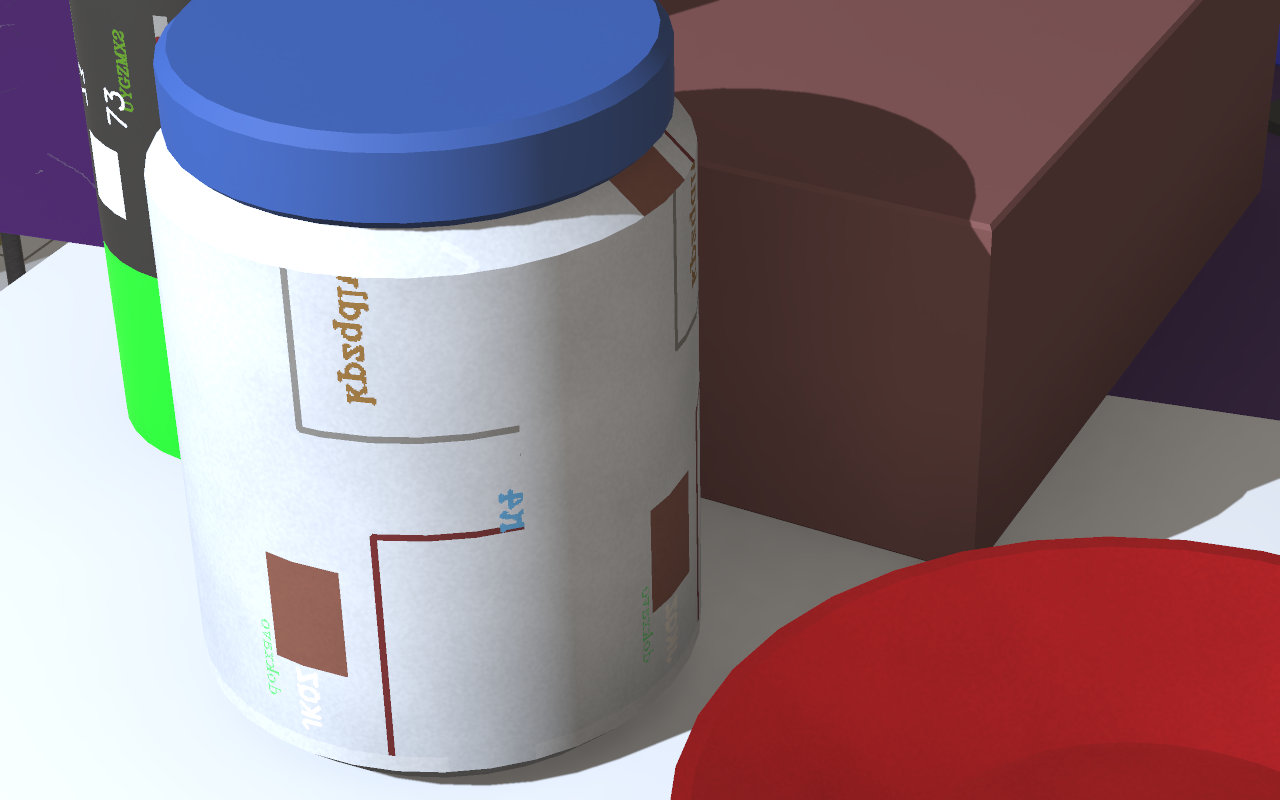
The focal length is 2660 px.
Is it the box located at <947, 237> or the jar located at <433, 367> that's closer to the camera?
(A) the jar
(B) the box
A

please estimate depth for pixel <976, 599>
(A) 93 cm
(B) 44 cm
B

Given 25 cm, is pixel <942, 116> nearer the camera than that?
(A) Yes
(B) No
B

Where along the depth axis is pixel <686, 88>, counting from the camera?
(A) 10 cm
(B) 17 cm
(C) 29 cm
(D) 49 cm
D

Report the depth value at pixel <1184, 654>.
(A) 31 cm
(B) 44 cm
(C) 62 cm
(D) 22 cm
B

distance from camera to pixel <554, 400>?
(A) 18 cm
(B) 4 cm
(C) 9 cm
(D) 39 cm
D

